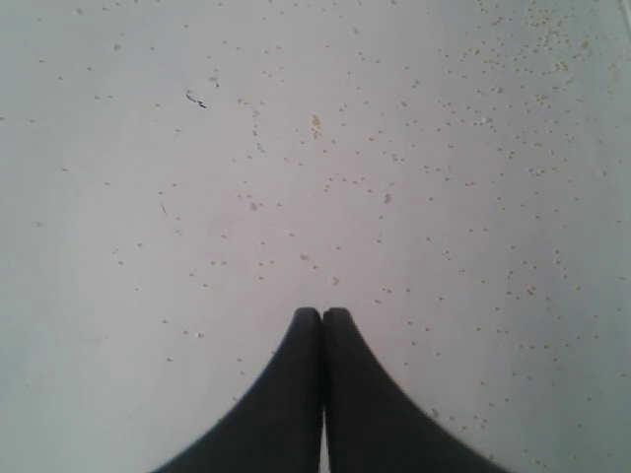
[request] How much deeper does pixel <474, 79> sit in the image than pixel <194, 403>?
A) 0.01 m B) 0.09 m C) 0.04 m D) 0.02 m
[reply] C)
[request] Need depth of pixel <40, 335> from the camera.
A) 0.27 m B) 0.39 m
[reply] A)
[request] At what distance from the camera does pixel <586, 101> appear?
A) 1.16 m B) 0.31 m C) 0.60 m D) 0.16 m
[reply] B)
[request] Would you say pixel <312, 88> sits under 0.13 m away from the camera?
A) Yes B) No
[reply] B)
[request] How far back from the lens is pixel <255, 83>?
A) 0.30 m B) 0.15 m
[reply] A)
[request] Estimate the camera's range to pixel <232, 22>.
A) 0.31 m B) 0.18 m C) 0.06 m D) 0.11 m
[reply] A)
